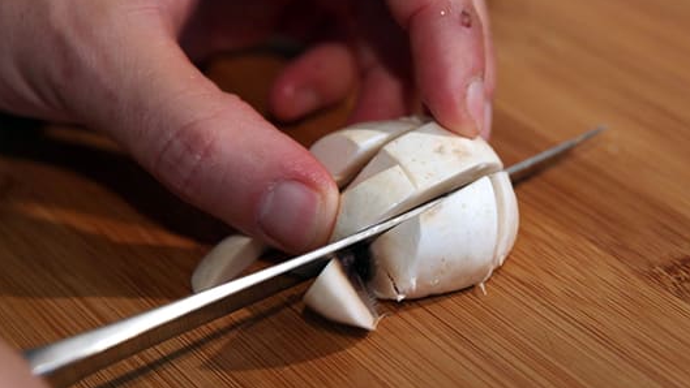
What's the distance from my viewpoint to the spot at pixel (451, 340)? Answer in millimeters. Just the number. 223
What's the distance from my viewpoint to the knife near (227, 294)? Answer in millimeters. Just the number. 210
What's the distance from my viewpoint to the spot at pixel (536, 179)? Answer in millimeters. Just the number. 260
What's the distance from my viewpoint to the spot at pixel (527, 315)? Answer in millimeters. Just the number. 227
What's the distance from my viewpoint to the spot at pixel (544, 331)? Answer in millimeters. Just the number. 224
